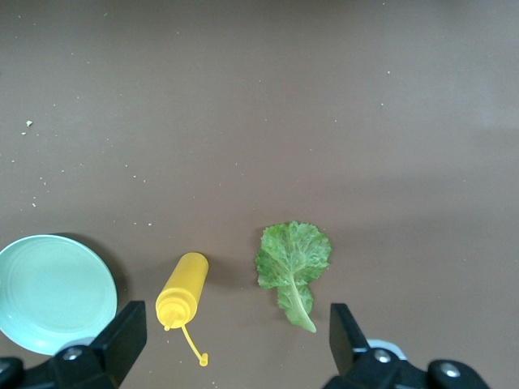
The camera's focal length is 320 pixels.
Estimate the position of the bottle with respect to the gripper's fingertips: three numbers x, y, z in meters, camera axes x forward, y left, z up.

(0.189, 0.082, -0.055)

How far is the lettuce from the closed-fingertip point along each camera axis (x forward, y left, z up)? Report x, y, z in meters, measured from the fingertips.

(0.318, -0.062, -0.026)

